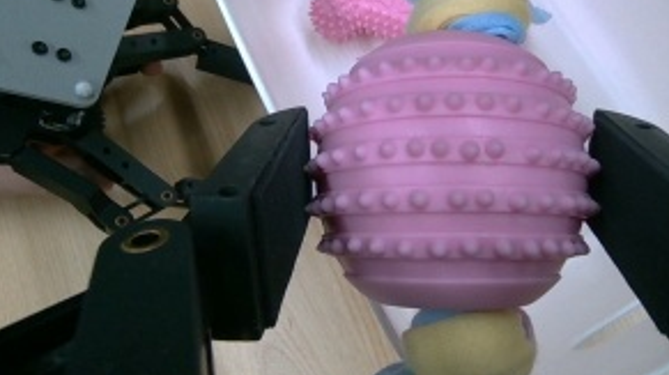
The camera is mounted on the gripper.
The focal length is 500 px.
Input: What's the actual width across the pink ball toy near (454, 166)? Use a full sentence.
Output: The pink ball toy near (454, 166) measures 0.050m across.
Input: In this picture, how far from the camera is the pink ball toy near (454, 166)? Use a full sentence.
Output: Measured from the camera, the pink ball toy near (454, 166) is 0.077m away.
